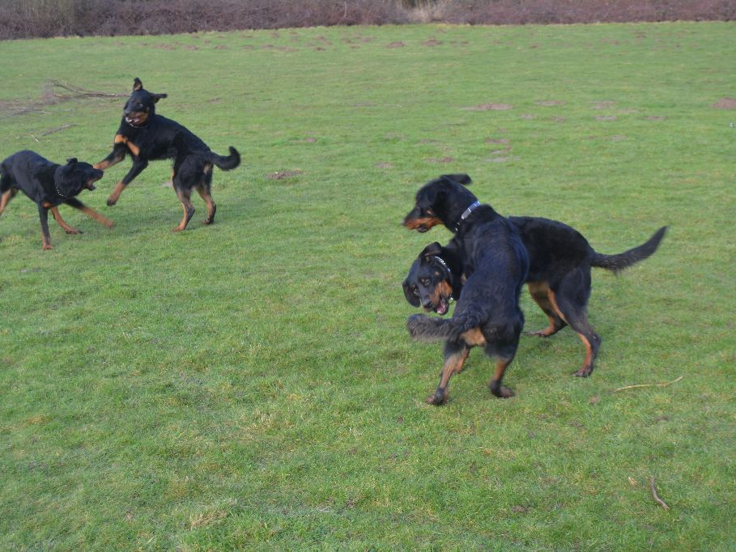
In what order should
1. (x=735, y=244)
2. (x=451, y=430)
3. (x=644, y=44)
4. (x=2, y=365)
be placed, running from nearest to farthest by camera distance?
(x=451, y=430), (x=2, y=365), (x=735, y=244), (x=644, y=44)

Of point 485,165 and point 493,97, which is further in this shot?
point 493,97

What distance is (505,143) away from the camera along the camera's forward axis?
580 inches

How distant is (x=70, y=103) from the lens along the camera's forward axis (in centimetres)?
2108

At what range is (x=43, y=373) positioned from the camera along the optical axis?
558 centimetres

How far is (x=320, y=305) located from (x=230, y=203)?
183 inches

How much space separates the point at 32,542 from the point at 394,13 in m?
33.1

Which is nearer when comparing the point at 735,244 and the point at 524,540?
the point at 524,540

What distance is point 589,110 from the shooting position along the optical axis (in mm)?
17615

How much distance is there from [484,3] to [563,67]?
1348cm

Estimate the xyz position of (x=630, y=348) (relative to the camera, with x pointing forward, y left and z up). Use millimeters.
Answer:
(5920, -2163, -598)

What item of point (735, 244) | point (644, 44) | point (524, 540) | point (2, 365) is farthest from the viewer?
point (644, 44)

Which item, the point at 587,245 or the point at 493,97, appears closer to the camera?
the point at 587,245

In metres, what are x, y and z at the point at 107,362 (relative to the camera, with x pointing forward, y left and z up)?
(5.76, 2.06, -0.68)

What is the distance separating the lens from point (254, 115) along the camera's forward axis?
1842 cm

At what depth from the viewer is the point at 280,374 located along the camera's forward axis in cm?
554

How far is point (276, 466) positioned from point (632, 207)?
25.2ft

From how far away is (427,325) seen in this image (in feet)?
15.2

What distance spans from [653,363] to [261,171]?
878 cm

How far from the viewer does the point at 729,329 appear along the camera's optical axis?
6163 millimetres

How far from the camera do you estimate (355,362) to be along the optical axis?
5757mm

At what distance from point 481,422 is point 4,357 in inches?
153

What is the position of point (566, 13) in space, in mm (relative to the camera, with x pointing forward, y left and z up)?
(32766, -9037, 11967)
